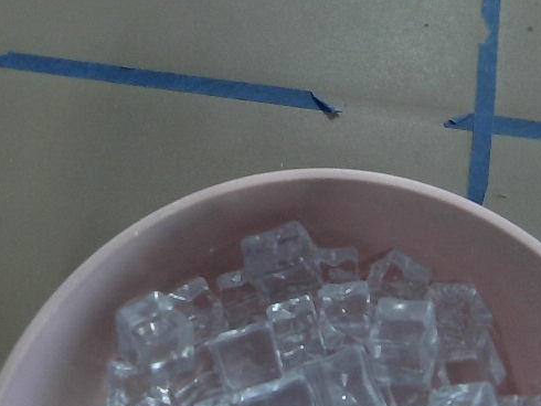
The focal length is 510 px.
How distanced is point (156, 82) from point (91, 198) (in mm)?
71

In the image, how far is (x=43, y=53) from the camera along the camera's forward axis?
28.2 cm

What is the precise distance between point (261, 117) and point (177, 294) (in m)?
0.12

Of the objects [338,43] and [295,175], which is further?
[338,43]

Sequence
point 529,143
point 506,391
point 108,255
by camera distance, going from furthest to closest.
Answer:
point 529,143
point 506,391
point 108,255

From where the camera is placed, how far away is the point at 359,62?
277 mm

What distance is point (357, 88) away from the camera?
27.4cm

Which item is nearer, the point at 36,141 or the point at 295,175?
the point at 295,175

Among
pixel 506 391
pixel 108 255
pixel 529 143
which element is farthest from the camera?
pixel 529 143

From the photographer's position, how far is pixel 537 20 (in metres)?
0.28

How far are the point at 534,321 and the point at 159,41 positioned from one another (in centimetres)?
22.7

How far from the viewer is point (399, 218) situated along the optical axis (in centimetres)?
17.4

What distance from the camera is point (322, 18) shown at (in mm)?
284

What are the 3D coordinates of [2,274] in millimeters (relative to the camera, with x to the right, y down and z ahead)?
(-135, 36, 254)

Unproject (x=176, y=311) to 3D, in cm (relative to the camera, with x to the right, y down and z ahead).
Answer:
(-3.5, 4.1, 18.9)

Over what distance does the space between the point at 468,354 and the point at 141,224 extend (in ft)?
0.42

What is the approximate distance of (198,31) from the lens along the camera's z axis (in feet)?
0.93

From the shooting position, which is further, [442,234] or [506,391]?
[506,391]

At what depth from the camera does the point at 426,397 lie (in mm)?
179

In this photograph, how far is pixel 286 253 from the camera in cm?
19.4

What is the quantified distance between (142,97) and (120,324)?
13.7cm

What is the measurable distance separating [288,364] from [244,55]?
0.17 meters

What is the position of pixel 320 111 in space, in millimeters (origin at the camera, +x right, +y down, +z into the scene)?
(26, -48, 271)
